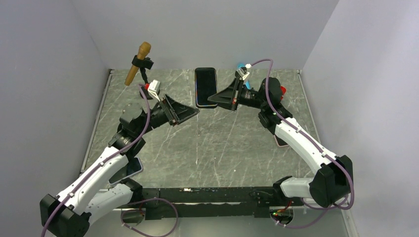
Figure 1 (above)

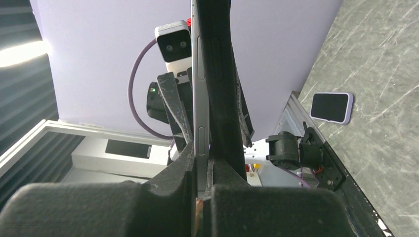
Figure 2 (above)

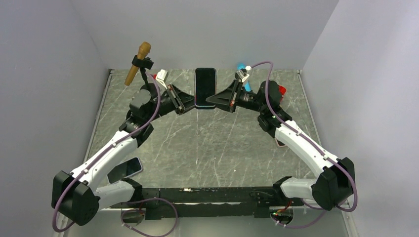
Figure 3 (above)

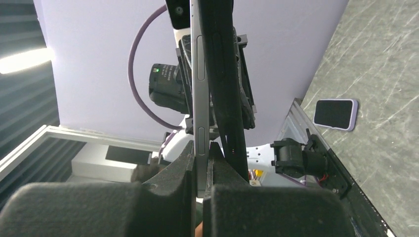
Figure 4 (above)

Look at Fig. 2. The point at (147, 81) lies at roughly 30 inches from the camera.
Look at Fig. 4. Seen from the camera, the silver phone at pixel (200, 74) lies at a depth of 4 inches.
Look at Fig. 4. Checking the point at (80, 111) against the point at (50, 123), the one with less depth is the point at (80, 111).
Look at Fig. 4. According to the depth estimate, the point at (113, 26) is 26 inches from the camera.
